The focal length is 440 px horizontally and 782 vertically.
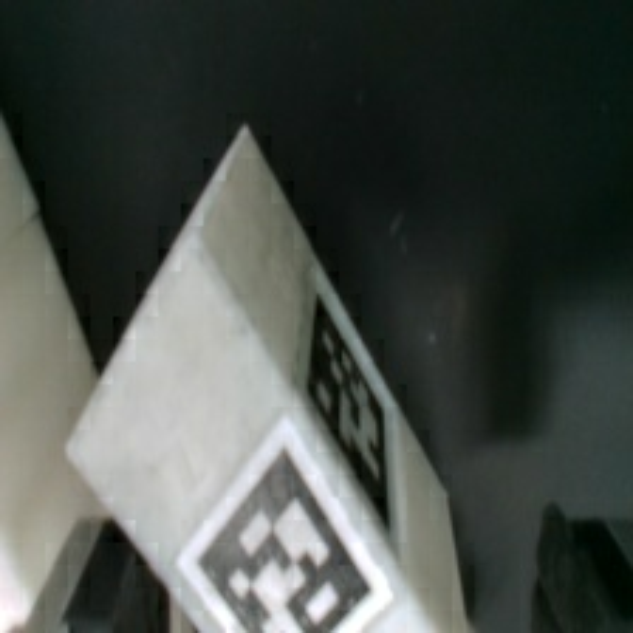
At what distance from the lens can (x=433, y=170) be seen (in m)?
0.083

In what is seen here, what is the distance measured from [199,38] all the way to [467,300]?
5.8 centimetres

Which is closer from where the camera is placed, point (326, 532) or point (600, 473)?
point (326, 532)

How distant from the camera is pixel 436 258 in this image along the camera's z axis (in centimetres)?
8.7

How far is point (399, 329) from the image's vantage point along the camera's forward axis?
0.299 ft

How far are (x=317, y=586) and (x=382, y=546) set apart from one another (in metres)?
0.011

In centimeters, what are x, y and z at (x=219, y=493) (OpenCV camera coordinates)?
(-1.6, 1.6, 6.8)

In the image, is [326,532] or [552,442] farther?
[552,442]

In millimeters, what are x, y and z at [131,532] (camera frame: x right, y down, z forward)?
(-30, 20, 71)

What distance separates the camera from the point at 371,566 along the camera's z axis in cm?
6.9

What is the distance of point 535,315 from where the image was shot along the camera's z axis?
88mm

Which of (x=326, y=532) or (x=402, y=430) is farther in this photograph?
(x=402, y=430)

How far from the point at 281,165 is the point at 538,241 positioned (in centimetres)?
4.9

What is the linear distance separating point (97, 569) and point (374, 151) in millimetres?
61

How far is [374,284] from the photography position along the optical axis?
0.293ft

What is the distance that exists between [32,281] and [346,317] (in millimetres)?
58

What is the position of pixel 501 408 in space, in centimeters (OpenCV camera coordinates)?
(3.8, 1.1, 9.4)

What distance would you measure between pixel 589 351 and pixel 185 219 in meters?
0.082

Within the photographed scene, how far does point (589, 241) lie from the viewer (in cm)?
8.4

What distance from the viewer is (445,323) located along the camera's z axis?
0.090 meters

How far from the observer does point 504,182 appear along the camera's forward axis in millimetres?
82
